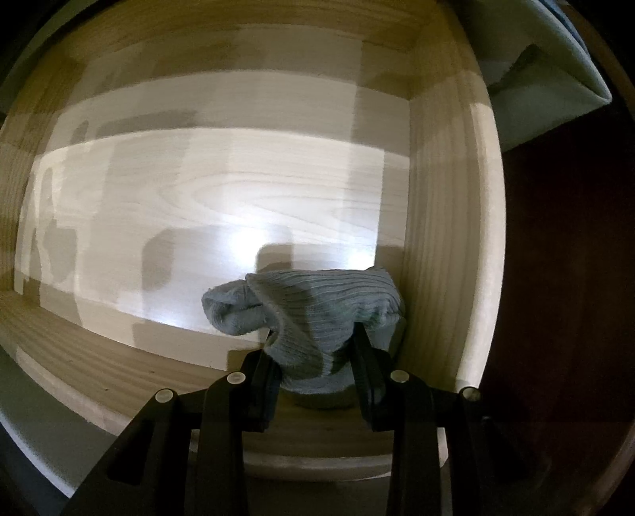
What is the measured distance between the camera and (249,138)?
0.413 ft

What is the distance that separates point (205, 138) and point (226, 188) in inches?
1.52

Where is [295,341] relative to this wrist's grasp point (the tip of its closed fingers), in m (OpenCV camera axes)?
(-0.010, -0.006, -0.031)

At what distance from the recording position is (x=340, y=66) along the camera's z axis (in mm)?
131

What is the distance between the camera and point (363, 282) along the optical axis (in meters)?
0.116

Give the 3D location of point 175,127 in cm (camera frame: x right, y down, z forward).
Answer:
(-9.1, -9.1, 12.0)

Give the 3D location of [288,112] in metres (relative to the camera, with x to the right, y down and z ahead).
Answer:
(-0.017, -0.095, 0.128)

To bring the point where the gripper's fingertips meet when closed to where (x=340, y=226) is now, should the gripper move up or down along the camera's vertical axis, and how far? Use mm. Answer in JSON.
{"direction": "up", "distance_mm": 60}

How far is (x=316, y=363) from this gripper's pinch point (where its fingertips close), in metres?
0.029

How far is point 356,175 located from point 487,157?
0.246ft

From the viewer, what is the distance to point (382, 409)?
2.74 inches

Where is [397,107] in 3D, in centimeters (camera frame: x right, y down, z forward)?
(5.6, -11.1, 13.6)

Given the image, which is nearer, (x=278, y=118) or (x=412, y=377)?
(x=412, y=377)

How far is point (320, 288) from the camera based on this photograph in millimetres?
107

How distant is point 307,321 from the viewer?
10.2 centimetres

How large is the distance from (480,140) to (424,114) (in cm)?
6.1

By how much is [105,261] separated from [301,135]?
5.88 inches

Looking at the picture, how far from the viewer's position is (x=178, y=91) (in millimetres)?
119

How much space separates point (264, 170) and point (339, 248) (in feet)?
0.198

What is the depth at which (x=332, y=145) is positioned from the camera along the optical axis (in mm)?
131

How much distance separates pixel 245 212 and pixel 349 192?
0.059 meters

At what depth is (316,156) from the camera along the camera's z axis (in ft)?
0.427

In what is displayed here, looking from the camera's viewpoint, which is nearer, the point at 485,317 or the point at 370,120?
the point at 485,317

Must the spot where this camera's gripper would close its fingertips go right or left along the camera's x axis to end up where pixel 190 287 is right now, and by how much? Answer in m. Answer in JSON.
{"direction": "left", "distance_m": 0.071}

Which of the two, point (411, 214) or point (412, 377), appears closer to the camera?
point (412, 377)
